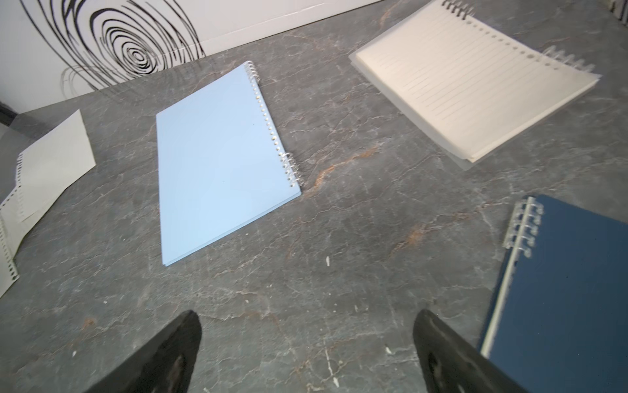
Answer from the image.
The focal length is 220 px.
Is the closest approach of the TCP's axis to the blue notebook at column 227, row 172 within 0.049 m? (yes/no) No.
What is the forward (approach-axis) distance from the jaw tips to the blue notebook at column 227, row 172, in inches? Approx. 8.4 in.
